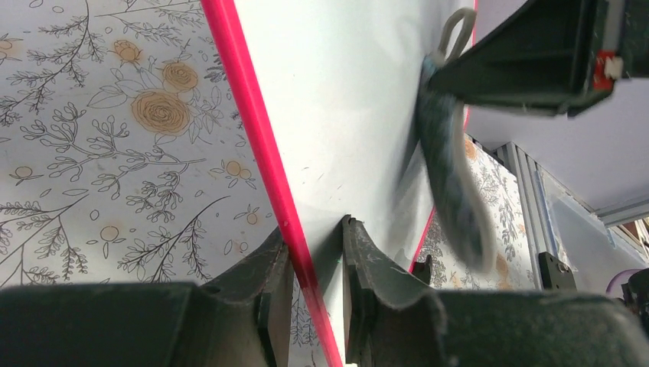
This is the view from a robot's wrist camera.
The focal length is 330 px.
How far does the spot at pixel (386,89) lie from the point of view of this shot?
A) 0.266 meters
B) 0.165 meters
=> B)
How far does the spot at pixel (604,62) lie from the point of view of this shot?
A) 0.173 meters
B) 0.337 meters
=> A)
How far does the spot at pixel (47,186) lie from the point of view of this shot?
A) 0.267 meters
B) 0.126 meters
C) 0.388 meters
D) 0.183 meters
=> D)
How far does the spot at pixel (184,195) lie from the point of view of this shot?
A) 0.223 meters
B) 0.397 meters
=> A)
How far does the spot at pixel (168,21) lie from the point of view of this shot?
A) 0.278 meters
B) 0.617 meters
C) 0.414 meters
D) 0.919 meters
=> A)
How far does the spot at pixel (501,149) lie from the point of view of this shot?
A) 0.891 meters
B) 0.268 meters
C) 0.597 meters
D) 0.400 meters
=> C)
